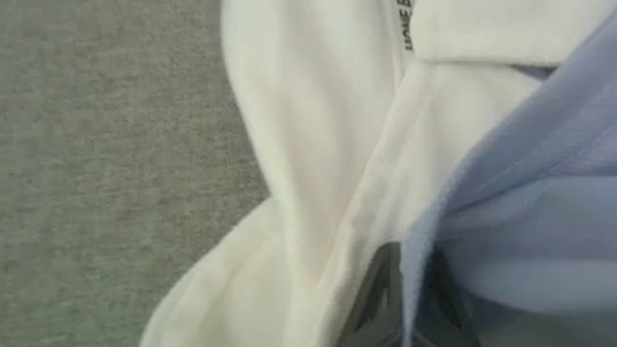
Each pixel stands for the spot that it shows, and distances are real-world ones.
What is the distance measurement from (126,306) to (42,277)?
0.068 feet

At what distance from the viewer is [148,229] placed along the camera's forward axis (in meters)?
0.12

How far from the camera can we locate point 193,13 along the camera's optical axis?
156mm

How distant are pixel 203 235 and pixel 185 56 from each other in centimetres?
5.7

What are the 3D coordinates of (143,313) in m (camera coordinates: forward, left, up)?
(0.108, 0.034, -0.029)

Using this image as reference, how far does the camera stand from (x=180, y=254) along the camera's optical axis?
0.11 m

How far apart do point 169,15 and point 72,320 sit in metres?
0.09

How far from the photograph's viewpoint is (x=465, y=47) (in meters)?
0.11

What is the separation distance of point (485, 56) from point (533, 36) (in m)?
0.01

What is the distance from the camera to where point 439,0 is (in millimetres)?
112

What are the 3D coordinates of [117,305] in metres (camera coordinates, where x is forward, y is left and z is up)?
(0.110, 0.039, -0.028)

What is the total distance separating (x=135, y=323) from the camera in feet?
0.35

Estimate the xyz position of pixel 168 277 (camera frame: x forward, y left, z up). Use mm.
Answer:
(112, 29, -23)

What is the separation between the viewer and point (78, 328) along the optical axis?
4.30 inches

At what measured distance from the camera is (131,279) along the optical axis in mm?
113

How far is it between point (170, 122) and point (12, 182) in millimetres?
38

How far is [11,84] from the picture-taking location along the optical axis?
0.485ft
